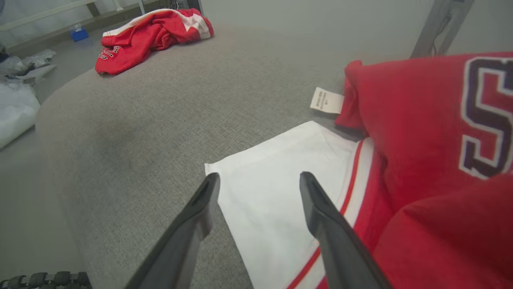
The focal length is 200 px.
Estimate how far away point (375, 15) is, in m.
0.50
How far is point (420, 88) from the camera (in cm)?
11.4
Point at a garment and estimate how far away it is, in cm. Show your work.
Location: (166, 27)
Edge pixels: (98, 56), (201, 16)
Size in pixels = √((201 - 98)² + (56 - 16)²) = 110 px
Real size ≈ 20.7 cm
Distance = focal length × real size / size in pixels = 200 × 20.7 / 110 = 37.6 cm
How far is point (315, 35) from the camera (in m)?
0.65
